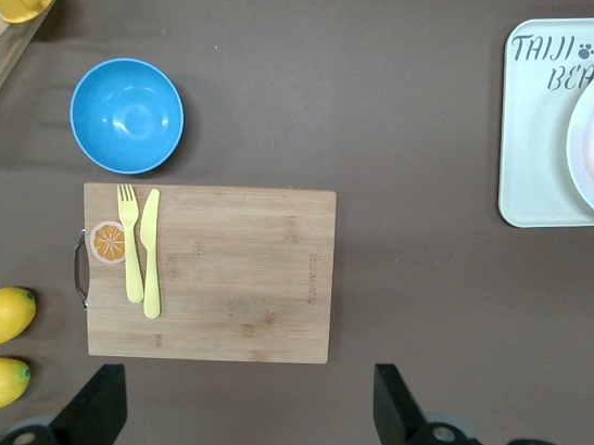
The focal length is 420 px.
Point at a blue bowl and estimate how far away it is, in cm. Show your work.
Pixel: (127, 114)
Opposite edges: (126, 59), (126, 173)
Span in pixels = 173 - 59 = 114 px
Actual span: about 13.3 cm
Depth = focal length * actual span / span in pixels = 420 * 13.3 / 114 = 49.0 cm
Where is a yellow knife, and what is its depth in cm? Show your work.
Pixel: (149, 220)
Opposite edges: (149, 194), (150, 317)
Span in pixels = sqrt((150 - 149)^2 + (317 - 194)^2) = 123 px
Actual span: about 16.5 cm
Depth = focal length * actual span / span in pixels = 420 * 16.5 / 123 = 56.3 cm
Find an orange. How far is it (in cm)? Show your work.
Pixel: (108, 233)
Opposite edges: (106, 220), (106, 263)
Span in pixels = 263 - 220 = 43 px
Actual span: about 5.6 cm
Depth = focal length * actual span / span in pixels = 420 * 5.6 / 43 = 54.7 cm
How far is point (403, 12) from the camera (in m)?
0.533
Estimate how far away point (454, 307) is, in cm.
58.1
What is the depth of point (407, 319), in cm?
58.3
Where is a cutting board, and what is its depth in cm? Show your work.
Pixel: (245, 253)
Opposite edges: (90, 269), (332, 277)
Span in pixels = sqrt((332 - 90)^2 + (277 - 269)^2) = 242 px
Actual span: about 32.3 cm
Depth = focal length * actual span / span in pixels = 420 * 32.3 / 242 = 56.1 cm
